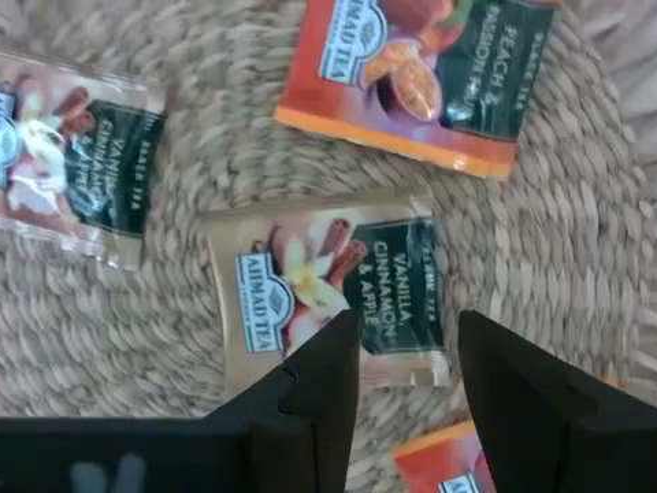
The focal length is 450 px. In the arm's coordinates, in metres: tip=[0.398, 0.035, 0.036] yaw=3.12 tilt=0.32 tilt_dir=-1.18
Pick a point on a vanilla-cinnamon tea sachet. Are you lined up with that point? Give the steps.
Vanilla-cinnamon tea sachet: pixel (325, 280)
Where the gripper would land: (415, 297)
Offset right in the image ≈ -0.031 m
Offset up in the image ≈ 0.005 m
Image right, in the arm's axes = (cos(yaw), sin(yaw)) = (cos(3.12), sin(3.12)) = (-1.000, 0.022)
Image up, in the arm's axes = (-sin(yaw), cos(yaw)) = (-0.022, -1.000)
Move = offset right × image right + offset up × image up = -0.031 × (-1.000, 0.022) + 0.005 × (-0.022, -1.000) = (0.031, -0.006) m
Goal = tip + move = (0.398, 0.035) + (0.031, -0.006) = (0.429, 0.029) m
Length of the move = √(0.031² + (-0.006)²) = 0.032 m
Lined up (within 0.02 m)? 0.032 ≥ 0.02, so no
